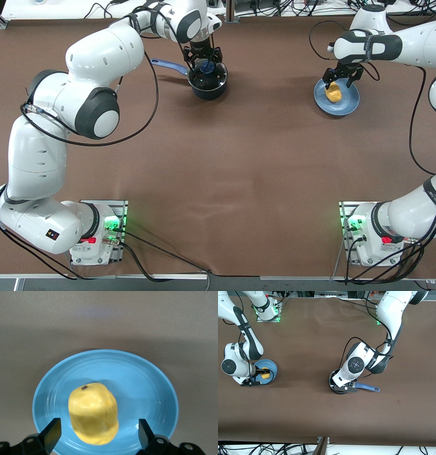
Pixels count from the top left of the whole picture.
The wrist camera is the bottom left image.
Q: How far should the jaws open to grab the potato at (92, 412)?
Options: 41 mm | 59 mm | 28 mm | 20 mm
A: 59 mm
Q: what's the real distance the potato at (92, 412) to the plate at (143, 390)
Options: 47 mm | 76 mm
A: 76 mm
